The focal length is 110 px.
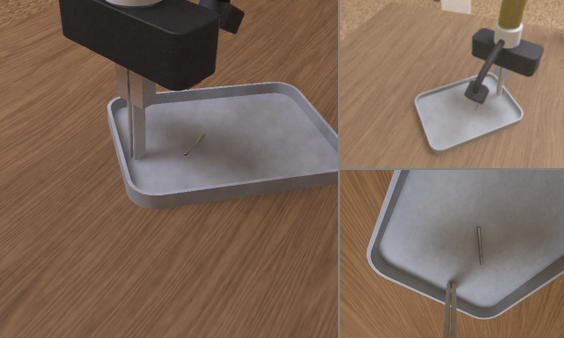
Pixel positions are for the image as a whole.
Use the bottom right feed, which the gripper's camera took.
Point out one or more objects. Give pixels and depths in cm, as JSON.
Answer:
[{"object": "tray", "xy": [445, 236], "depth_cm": 10.9}]

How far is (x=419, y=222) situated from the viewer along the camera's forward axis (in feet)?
0.336

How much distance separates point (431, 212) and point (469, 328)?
200 mm

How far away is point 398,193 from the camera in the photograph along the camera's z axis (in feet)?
0.288

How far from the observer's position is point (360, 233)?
4.38 inches

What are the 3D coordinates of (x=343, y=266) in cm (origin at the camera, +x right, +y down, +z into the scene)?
(-12.8, 1.5, 13.2)

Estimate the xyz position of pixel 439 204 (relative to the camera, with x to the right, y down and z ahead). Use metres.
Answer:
(-0.010, -0.042, 0.095)

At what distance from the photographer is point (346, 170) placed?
0.087m

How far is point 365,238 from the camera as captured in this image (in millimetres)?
114

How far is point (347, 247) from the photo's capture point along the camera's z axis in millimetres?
119

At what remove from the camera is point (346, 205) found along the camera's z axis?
99 mm

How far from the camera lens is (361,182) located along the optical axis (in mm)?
90

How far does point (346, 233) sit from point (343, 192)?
0.038 m
